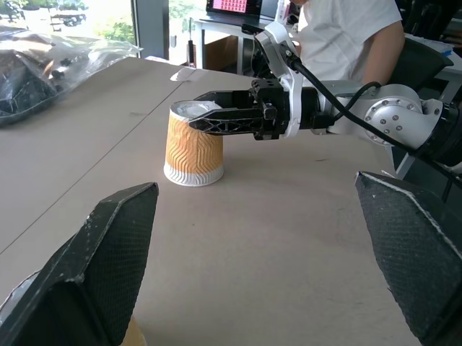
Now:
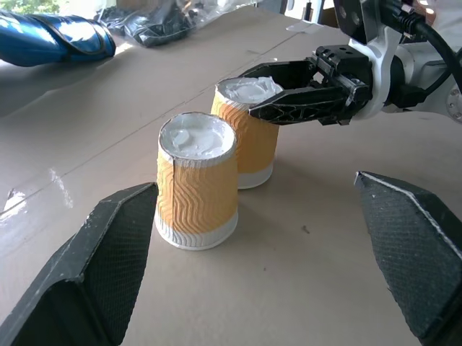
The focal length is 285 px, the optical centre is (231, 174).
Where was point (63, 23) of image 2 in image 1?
out of view
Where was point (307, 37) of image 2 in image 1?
[192, 86]
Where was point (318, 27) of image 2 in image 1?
[202, 72]
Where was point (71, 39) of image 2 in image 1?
out of view
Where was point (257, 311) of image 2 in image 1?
out of view
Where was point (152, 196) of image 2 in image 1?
on the gripper
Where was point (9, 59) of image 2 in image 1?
out of view
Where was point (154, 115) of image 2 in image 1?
[11, 236]
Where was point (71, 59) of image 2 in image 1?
out of view
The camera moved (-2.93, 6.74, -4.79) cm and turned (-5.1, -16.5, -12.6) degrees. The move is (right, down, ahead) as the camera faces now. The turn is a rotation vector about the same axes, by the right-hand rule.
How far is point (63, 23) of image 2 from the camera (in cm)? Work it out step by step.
Same point in image 1: out of view, so can't triangulate
Depth by eye ≈ 38.5 cm
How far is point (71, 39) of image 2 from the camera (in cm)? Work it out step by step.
Same point in image 1: out of view, so can't triangulate
Depth by eye ≈ 38.3 cm
